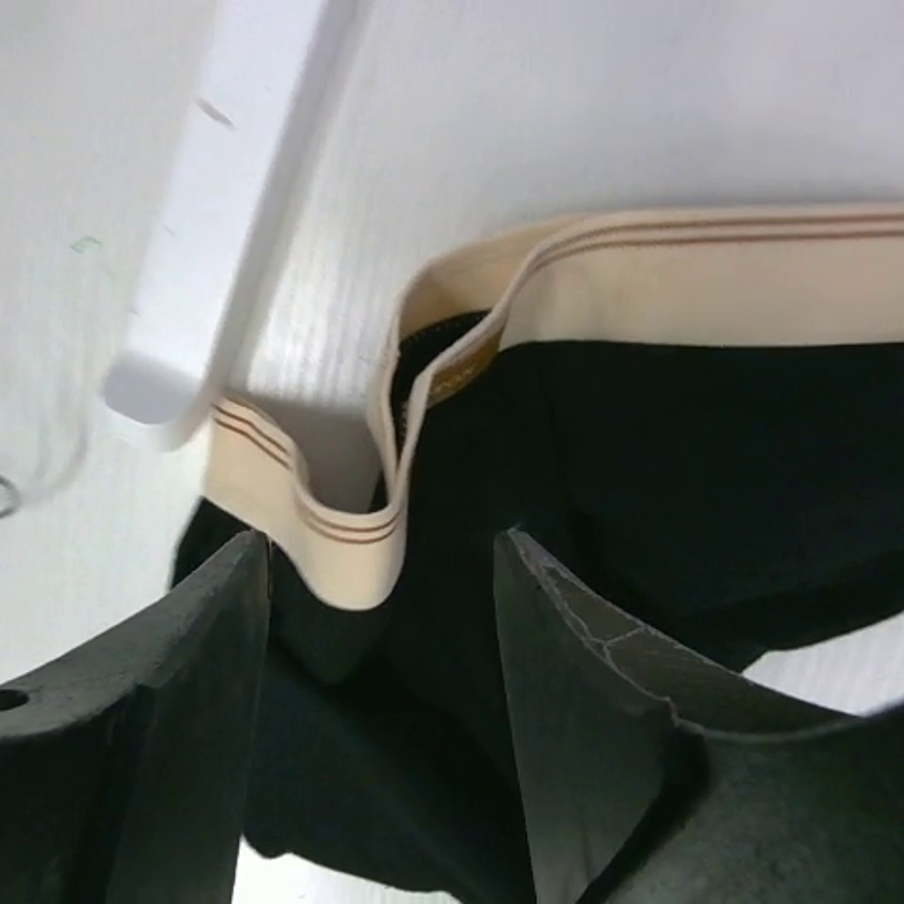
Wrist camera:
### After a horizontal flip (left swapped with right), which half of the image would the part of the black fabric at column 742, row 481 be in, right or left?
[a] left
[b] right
[a]

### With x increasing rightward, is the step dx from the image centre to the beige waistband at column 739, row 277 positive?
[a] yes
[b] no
[a]

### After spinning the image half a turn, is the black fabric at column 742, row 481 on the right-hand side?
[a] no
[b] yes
[a]

